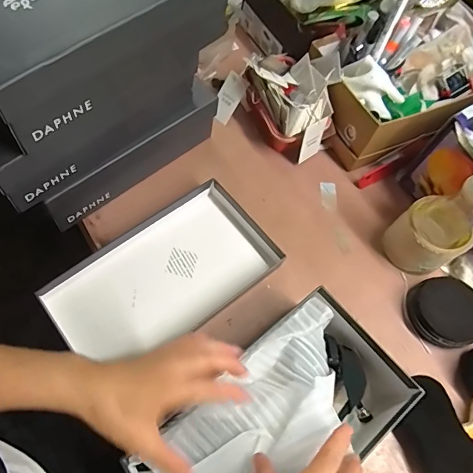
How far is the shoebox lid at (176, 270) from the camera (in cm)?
57.4
